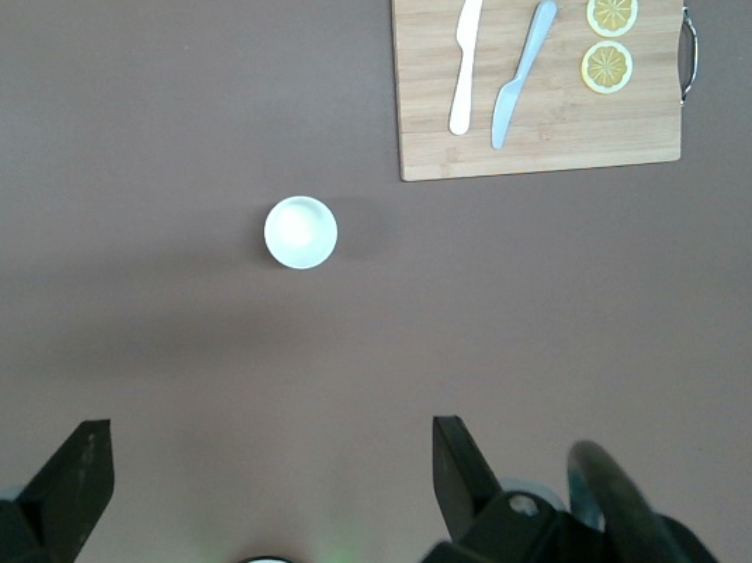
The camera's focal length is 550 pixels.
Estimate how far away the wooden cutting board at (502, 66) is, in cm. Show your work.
Physical size ≈ 32.8 cm
Edges: (396, 74), (676, 55)
Apparent size = √((676 - 396)² + (74 - 55)²) = 281 px
Distance = focal length × physical size / apparent size = 550 × 32.8 / 281 = 64.2 cm
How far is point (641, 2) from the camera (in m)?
0.616
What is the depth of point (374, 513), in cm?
70.3
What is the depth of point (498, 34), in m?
0.616
